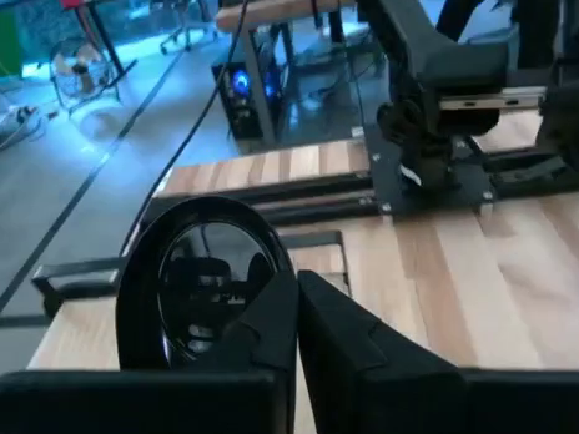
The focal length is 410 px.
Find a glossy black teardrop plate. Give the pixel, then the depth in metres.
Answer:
(194, 298), 0.134 metres

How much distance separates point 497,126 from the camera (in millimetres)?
571

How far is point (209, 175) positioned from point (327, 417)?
1.946 feet

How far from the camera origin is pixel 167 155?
2611 mm

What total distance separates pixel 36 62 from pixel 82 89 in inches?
40.21

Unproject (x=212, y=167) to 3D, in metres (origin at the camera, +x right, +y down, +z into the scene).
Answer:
(-0.127, -0.081, 0.659)

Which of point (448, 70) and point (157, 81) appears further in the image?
point (157, 81)

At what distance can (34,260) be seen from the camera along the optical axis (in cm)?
201.0

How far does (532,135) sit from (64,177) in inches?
111.87

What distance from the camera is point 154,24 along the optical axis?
4043 mm

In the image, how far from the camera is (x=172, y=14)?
396.9 cm

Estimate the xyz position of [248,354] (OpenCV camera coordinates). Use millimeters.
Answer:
(-6, 21, 62)

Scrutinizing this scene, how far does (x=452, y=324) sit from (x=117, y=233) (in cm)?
197.8

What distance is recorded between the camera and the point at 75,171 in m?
2.72

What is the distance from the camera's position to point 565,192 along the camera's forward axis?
1.498ft

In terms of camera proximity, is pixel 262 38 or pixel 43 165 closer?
pixel 262 38

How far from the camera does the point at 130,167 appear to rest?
258.6 centimetres

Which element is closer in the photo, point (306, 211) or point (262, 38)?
point (306, 211)
